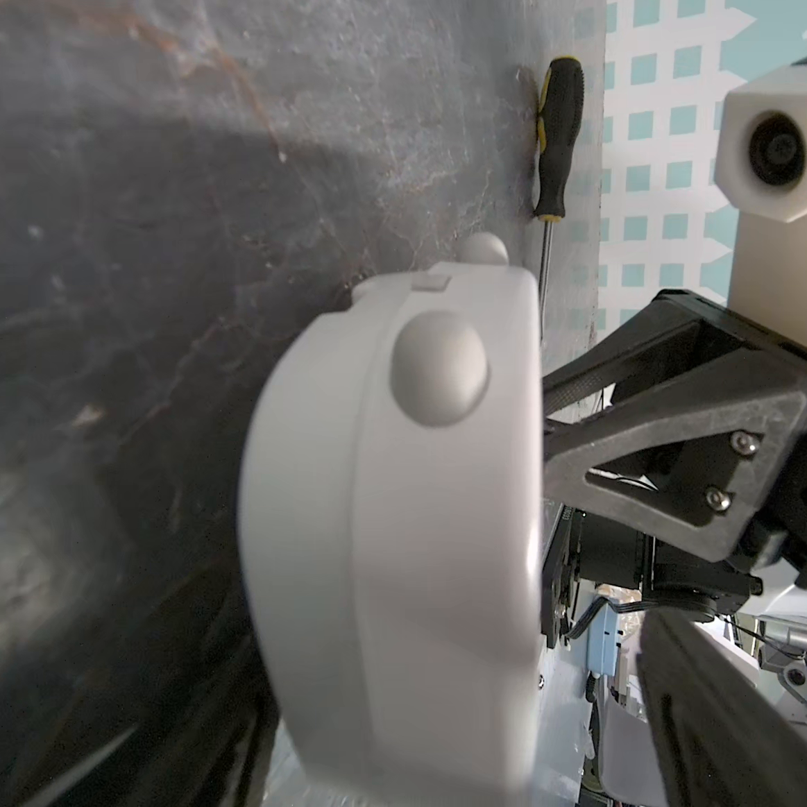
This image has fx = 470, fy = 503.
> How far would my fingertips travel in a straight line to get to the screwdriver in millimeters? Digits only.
264
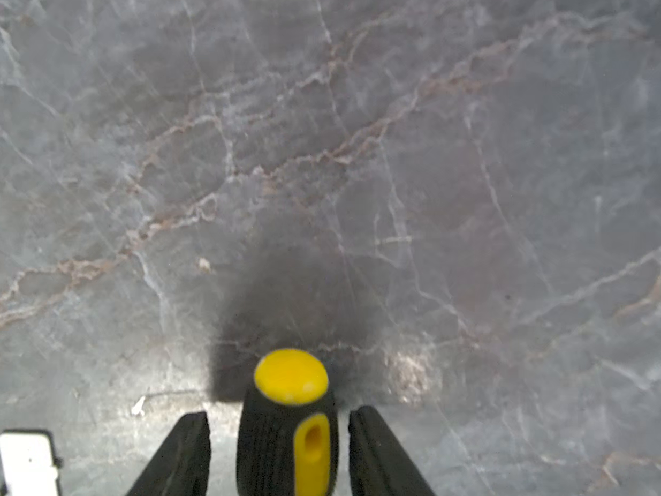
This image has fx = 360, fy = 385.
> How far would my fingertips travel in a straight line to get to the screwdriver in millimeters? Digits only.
16
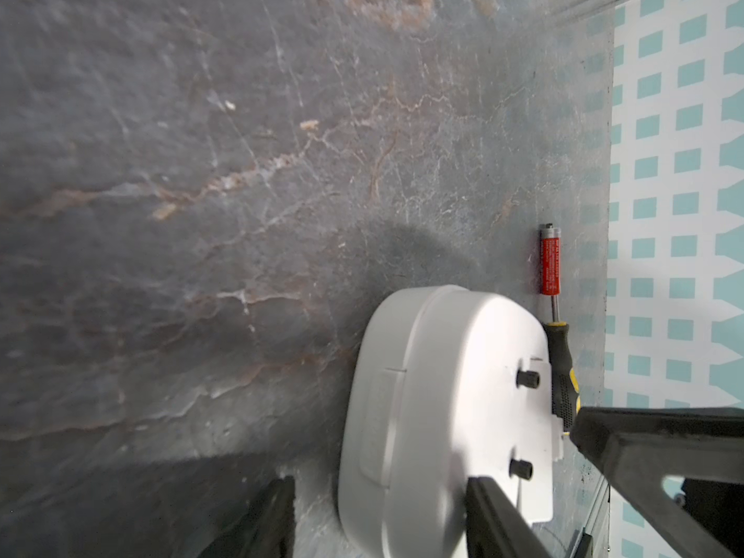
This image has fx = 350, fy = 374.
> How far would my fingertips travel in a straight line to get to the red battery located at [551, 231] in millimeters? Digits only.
240
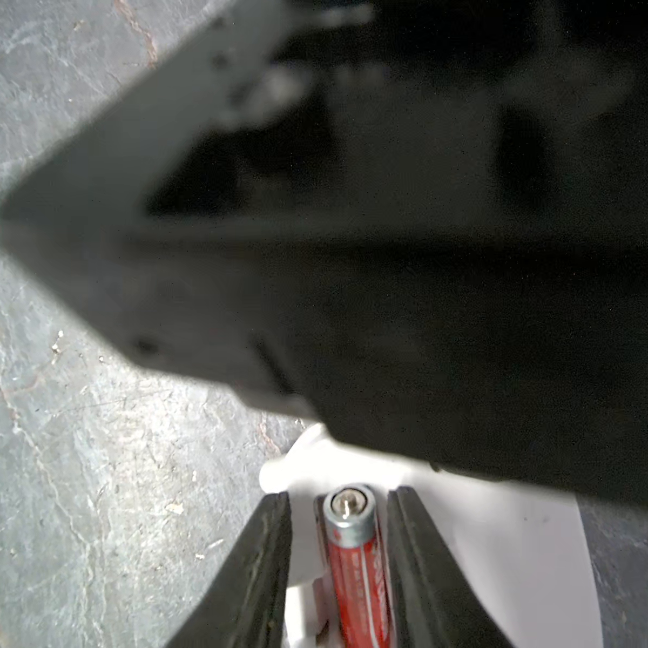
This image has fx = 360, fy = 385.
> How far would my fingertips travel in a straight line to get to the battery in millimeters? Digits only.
6
